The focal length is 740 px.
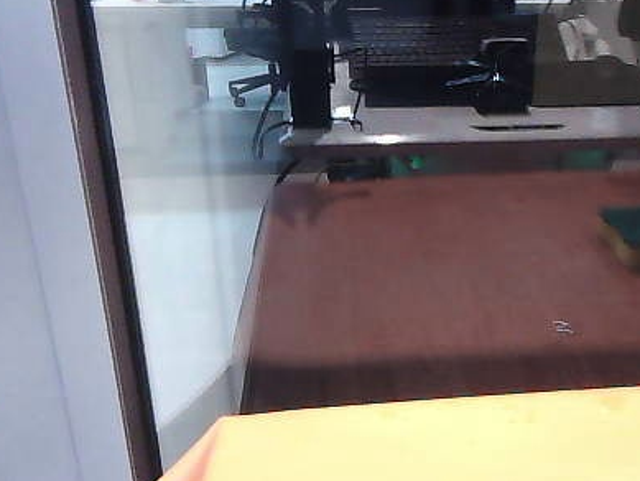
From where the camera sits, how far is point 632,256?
2.373ft

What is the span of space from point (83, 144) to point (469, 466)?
304 mm

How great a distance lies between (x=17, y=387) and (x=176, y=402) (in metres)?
0.112

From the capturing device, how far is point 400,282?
68.9 centimetres

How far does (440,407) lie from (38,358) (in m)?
0.259

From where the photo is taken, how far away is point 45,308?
49.1 centimetres

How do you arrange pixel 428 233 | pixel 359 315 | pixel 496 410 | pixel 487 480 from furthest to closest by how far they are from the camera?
1. pixel 428 233
2. pixel 359 315
3. pixel 496 410
4. pixel 487 480

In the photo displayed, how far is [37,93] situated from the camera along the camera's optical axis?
452mm

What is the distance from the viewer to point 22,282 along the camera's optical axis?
48.4 centimetres

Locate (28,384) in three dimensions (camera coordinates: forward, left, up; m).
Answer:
(0.505, 0.184, -0.092)

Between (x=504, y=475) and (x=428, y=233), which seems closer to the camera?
(x=504, y=475)

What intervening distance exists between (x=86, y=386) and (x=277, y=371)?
0.131 m

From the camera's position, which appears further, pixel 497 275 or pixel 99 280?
pixel 497 275

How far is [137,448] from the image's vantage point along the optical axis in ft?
1.751

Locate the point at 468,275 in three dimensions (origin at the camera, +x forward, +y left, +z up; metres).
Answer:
(0.694, -0.139, -0.033)

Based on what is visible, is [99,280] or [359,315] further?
[359,315]

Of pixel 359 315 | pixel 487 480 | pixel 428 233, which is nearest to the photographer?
pixel 487 480

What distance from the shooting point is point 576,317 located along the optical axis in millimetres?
615

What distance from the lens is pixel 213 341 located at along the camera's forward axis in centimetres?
62.5

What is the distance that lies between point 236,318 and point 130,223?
0.535 ft

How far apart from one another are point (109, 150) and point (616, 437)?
1.214 ft

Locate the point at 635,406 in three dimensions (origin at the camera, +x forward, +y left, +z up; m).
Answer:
(0.485, -0.214, -0.112)

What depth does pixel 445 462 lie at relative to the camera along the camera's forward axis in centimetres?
44.4
